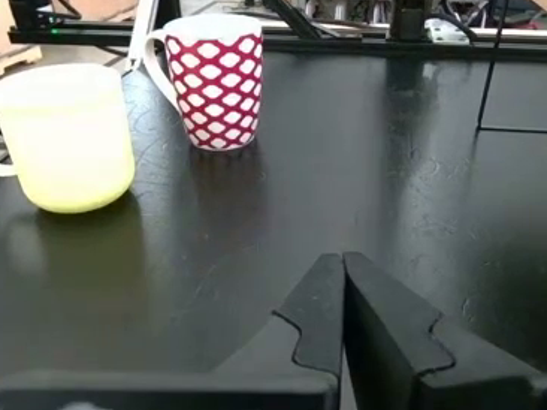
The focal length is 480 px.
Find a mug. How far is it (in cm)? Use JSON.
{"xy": [56, 103], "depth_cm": 31.2}
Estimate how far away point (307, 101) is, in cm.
55.9
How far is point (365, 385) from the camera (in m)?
0.080
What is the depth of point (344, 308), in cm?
8.2
